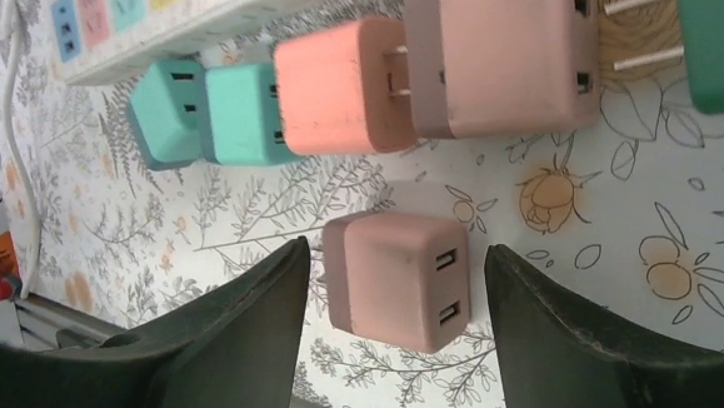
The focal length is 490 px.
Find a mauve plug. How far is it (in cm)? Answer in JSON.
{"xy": [400, 279], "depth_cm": 15.1}
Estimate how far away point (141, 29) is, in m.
0.22
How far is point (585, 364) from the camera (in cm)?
6.8
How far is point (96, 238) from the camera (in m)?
0.40
